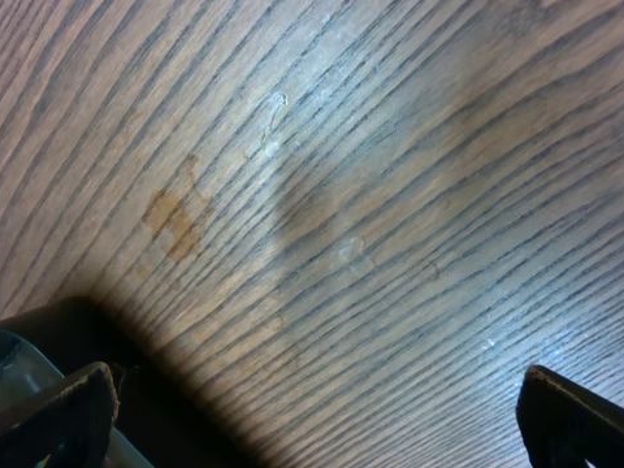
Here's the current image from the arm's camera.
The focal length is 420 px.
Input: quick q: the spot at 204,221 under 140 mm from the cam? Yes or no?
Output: No
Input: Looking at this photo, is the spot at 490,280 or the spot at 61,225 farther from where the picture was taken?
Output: spot at 61,225
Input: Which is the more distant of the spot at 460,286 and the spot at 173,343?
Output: spot at 173,343
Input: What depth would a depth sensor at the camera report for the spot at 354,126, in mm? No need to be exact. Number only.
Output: 156
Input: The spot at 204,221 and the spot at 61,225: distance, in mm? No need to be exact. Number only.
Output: 72
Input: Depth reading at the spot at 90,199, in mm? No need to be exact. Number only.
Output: 188
